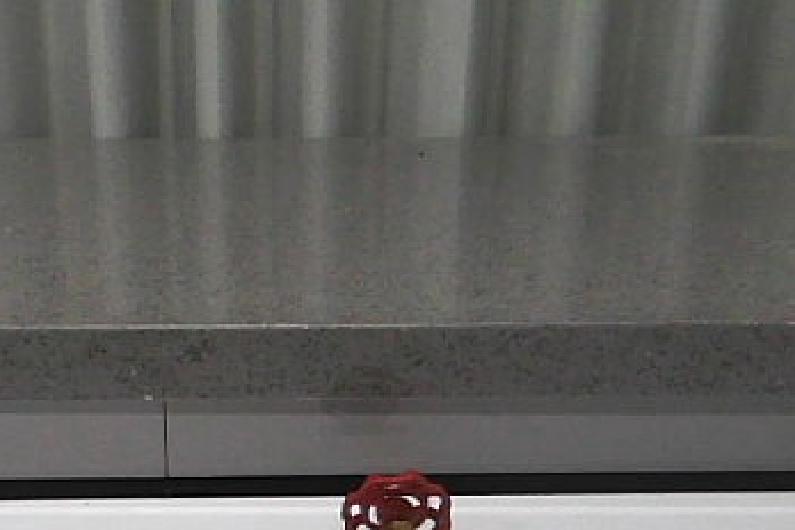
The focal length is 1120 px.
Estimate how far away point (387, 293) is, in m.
0.606
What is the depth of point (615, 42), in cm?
111.0
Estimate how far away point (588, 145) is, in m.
1.074
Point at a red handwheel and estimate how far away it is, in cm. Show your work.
Location: (387, 501)
Endpoints: (343, 519), (449, 506)
Span in pixels = √((449 - 343)² + (519 - 506)²) = 107 px
Real span ≈ 5.0 cm
Distance = focal length × real span / span in pixels = 1120 × 5.0 / 107 = 52.3 cm
